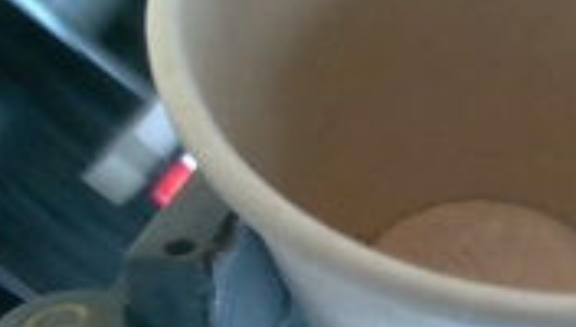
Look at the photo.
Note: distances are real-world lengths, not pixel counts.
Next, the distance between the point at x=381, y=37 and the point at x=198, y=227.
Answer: I get 2 in.
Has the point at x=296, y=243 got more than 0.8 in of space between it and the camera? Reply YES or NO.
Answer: YES
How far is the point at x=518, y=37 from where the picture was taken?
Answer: It's roughly 4 in from the lens.
